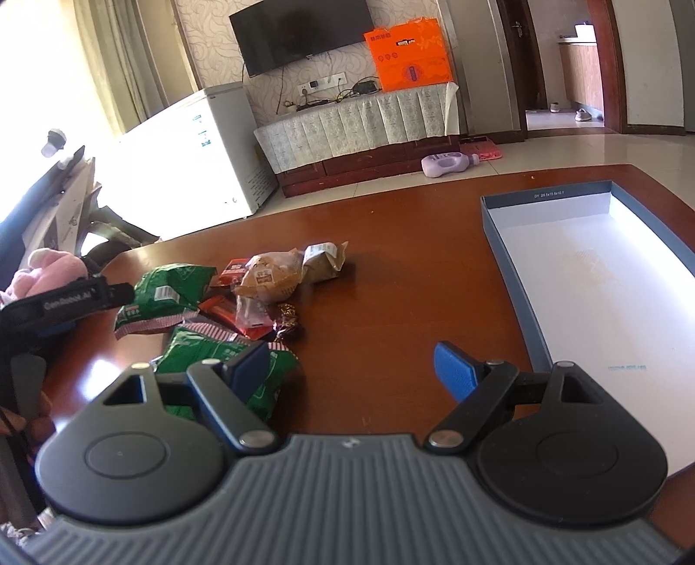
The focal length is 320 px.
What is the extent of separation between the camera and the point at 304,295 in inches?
12.66

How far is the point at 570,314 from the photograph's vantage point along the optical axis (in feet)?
0.67

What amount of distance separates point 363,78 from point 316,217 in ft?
6.36

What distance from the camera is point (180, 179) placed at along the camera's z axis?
6.137 ft

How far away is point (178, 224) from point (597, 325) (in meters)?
2.42

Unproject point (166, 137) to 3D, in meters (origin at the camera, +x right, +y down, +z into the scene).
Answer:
(-1.198, -0.816, 1.692)

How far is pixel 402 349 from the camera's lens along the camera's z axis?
9.16 inches

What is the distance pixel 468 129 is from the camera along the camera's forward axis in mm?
2047

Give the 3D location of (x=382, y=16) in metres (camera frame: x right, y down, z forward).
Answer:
(0.192, -1.684, 1.702)

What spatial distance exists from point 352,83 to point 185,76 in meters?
1.40

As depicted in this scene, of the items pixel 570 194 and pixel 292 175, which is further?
pixel 292 175

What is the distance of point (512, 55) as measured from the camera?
1.67 meters

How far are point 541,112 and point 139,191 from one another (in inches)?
148.84

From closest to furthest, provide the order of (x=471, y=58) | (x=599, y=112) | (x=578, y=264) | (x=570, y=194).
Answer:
1. (x=578, y=264)
2. (x=570, y=194)
3. (x=471, y=58)
4. (x=599, y=112)

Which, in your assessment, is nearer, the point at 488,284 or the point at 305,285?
the point at 488,284

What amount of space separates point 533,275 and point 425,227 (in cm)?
15.4

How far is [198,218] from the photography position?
2047mm

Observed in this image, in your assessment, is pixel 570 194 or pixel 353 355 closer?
pixel 353 355

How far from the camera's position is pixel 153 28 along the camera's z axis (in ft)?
5.80

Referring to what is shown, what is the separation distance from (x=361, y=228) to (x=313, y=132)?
1640 millimetres

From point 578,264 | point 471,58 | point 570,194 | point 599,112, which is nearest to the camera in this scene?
point 578,264

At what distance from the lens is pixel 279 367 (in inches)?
8.50

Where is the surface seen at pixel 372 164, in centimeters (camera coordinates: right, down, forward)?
(11.9, -62.5, 193.6)
